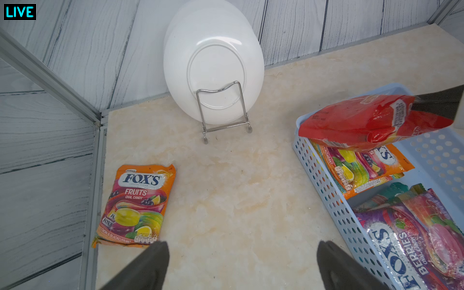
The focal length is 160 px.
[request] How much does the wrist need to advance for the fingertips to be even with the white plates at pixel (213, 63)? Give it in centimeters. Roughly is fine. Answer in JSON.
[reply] {"estimate_cm": 27}
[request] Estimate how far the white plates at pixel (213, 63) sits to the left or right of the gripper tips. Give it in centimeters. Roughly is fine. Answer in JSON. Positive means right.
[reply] {"right_cm": -4}
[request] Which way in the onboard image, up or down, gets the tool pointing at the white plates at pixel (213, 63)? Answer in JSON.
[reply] {"estimate": "up"}
